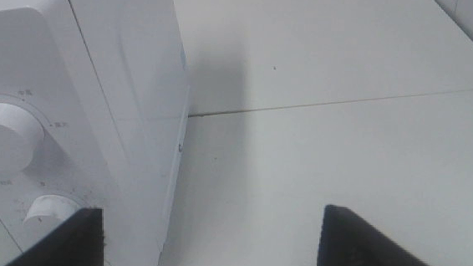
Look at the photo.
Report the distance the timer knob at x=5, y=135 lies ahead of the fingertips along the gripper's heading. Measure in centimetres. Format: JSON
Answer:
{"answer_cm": 11.1}
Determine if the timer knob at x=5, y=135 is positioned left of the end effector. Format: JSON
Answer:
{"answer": true}
